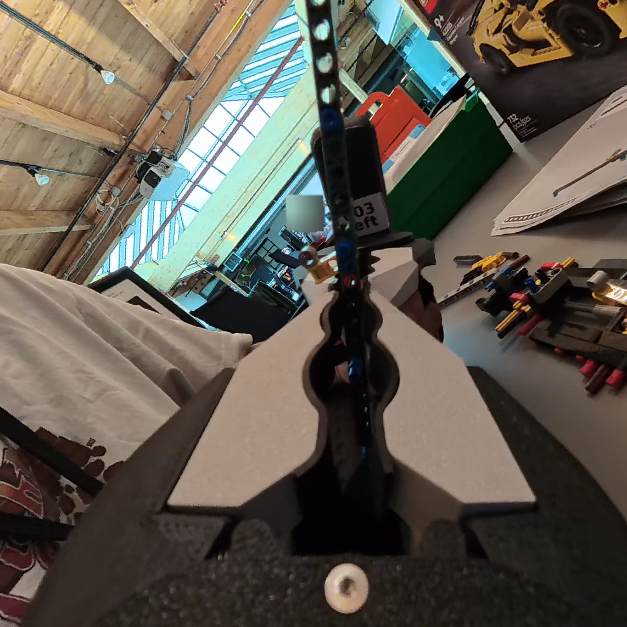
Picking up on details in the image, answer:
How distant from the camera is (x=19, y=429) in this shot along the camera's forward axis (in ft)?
0.89

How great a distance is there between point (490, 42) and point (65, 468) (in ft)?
2.04

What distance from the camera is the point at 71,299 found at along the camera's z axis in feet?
1.34

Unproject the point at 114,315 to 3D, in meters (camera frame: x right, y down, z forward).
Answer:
(-0.211, 0.005, 0.432)

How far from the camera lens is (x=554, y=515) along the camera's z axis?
5.6cm

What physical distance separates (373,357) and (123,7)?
4.80 m

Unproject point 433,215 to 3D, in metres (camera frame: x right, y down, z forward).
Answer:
(0.195, -0.151, 0.571)

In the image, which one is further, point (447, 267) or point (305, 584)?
point (447, 267)

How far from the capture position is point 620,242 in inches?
8.41

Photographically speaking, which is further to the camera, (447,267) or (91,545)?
(447,267)

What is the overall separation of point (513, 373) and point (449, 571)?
0.647ft

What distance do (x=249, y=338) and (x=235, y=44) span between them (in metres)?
5.43

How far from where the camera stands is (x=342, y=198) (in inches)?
4.66

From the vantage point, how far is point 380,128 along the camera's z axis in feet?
4.60

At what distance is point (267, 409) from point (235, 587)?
0.04 meters

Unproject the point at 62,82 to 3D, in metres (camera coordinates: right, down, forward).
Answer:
(-2.216, -2.073, 3.781)

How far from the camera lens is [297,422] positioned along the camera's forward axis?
0.08 metres

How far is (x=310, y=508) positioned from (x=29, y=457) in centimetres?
28.2

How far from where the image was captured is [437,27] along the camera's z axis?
0.50 m

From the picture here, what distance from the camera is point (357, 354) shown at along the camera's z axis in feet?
0.44

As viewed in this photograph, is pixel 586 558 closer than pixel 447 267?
Yes
